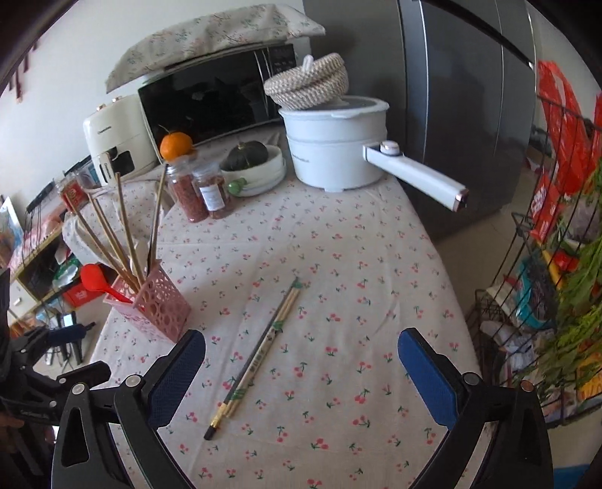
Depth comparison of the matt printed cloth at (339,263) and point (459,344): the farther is the matt printed cloth at (339,263).
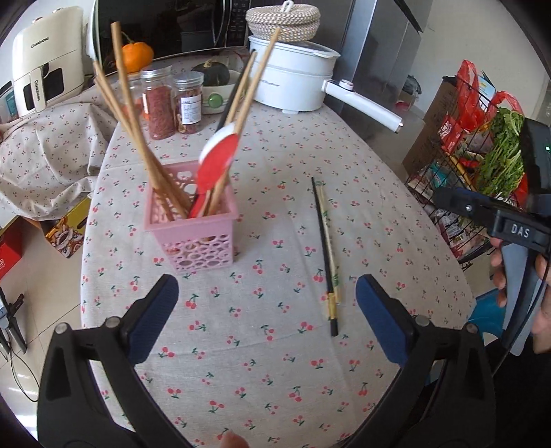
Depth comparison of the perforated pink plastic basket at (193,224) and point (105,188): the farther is point (105,188).
